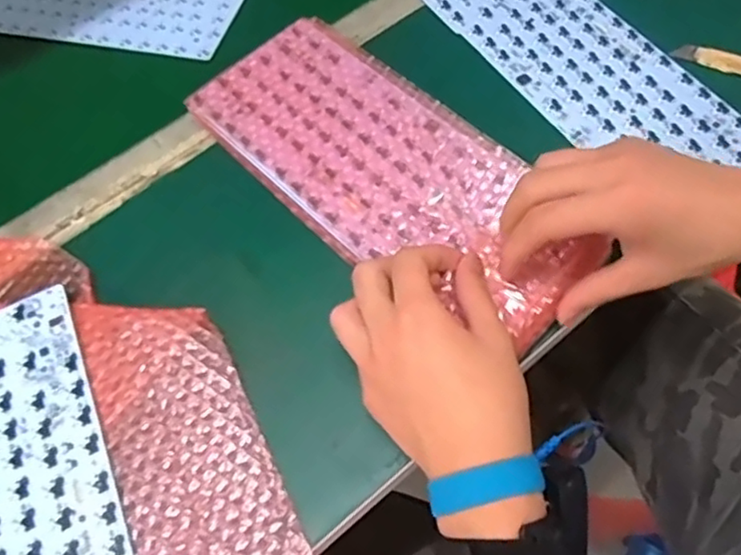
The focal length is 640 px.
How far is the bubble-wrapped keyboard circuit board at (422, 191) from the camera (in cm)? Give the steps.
Edge pixels: (212, 79), (555, 316)
True size ≈ 30.8 cm
Size in pixels = √((555 - 212)² + (316 - 79)²) = 417 px
Depth = focal length × true size / size in pixels = 640 × 30.8 / 417 = 47.3 cm
